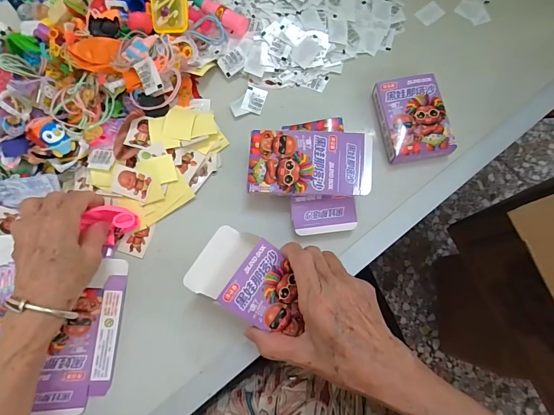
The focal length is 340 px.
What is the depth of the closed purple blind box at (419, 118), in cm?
37.8
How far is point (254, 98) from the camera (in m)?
0.399
